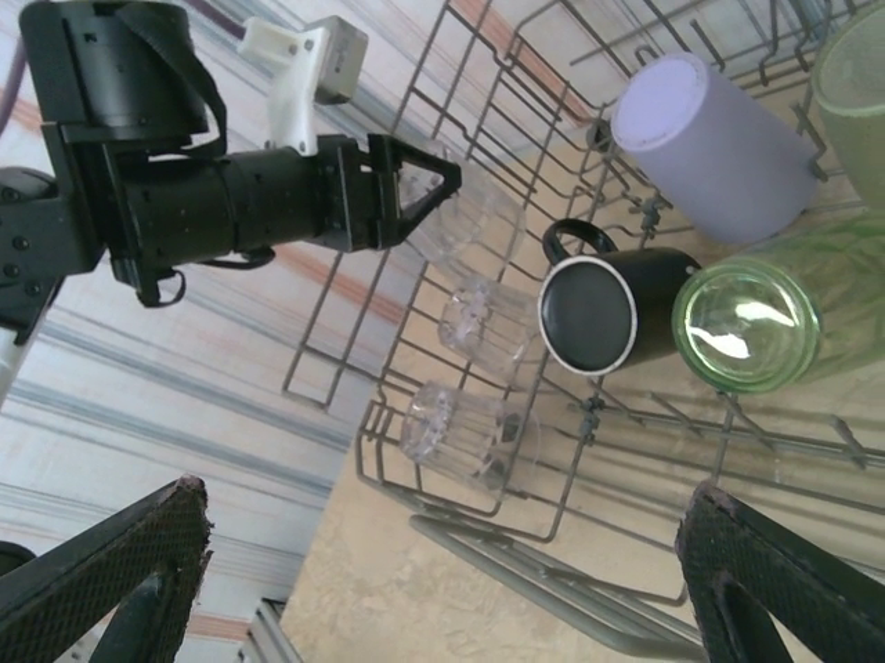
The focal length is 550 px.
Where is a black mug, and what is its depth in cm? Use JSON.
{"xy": [606, 303], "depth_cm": 34.4}
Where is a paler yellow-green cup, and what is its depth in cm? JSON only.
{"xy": [849, 69], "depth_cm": 24.8}
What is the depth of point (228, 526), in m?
0.78
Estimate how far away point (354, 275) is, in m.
0.87
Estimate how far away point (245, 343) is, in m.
0.78
